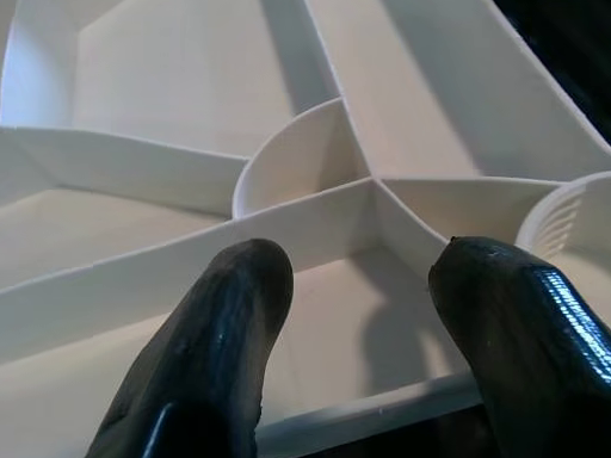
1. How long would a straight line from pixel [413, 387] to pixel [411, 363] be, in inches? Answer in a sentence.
A string stretched from pixel [413, 387] to pixel [411, 363] would measure 1 in.
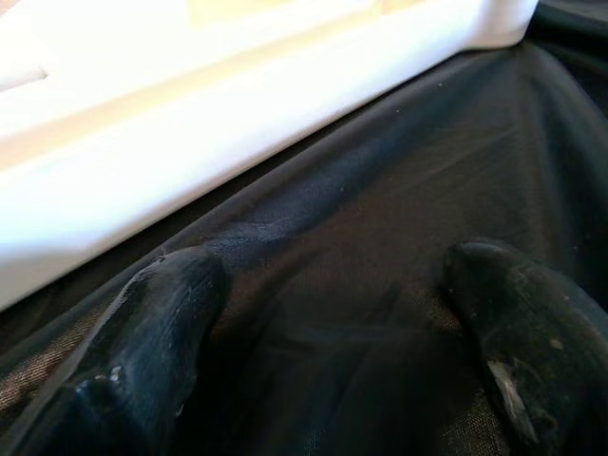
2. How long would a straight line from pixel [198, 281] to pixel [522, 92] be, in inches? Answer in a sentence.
A string stretched from pixel [198, 281] to pixel [522, 92] would measure 7 in.
